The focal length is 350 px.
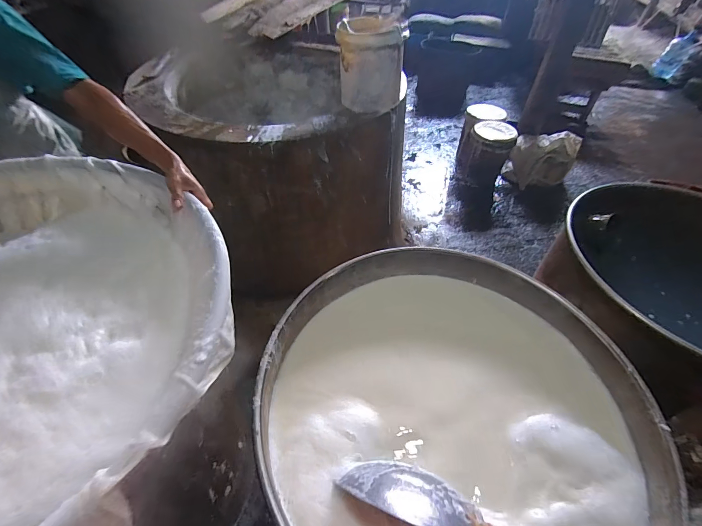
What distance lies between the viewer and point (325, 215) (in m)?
1.394

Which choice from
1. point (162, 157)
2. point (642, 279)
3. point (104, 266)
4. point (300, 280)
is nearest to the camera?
point (104, 266)

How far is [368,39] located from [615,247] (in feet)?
3.356

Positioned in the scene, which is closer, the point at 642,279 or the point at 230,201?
the point at 642,279

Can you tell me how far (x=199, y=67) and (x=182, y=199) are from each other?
4.425ft

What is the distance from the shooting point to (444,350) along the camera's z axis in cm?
83.7

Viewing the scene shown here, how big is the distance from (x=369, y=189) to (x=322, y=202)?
24.6cm

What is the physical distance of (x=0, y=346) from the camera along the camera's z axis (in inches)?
22.73

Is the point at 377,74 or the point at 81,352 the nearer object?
the point at 81,352

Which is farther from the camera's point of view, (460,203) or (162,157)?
(460,203)

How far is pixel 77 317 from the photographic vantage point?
2.102 feet

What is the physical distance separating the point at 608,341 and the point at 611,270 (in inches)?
18.00

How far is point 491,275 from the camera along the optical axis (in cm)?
95.9

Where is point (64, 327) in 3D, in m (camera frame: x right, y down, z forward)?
(-0.513, 0.116, 0.623)

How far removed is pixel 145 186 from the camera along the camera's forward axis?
0.857 metres

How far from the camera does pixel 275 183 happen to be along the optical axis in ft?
4.147

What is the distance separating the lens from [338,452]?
2.242ft

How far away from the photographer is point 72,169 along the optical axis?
2.874 feet

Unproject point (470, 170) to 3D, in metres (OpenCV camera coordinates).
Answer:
(0.878, -0.682, 2.561)

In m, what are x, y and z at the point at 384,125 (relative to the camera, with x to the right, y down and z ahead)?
(0.132, -0.537, 1.359)

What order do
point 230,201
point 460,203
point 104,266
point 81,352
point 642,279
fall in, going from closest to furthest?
1. point 81,352
2. point 104,266
3. point 642,279
4. point 230,201
5. point 460,203

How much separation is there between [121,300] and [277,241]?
77.7cm

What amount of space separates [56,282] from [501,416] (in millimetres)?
943
